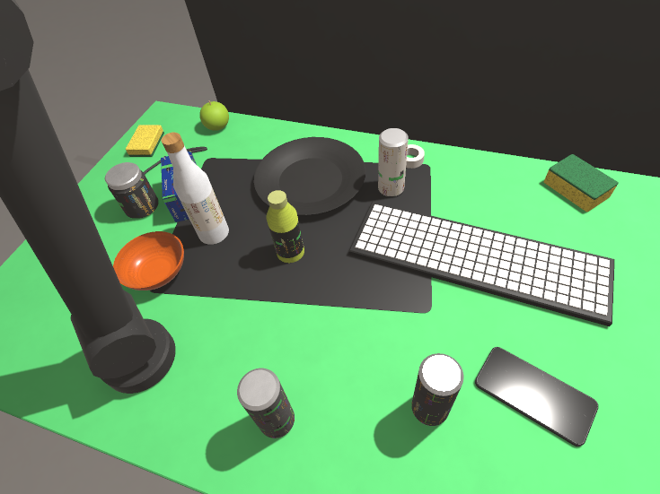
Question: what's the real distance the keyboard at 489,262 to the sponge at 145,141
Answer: 80.6 cm.

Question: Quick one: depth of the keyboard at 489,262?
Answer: 75.2 cm.

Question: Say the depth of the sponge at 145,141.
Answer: 102.5 cm.

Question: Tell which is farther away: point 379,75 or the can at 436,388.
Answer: Point 379,75.

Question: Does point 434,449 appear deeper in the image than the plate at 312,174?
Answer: No.

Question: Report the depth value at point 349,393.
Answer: 65.1 cm.

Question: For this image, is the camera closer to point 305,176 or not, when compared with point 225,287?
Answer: No.

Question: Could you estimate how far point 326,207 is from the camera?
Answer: 85.9 cm.

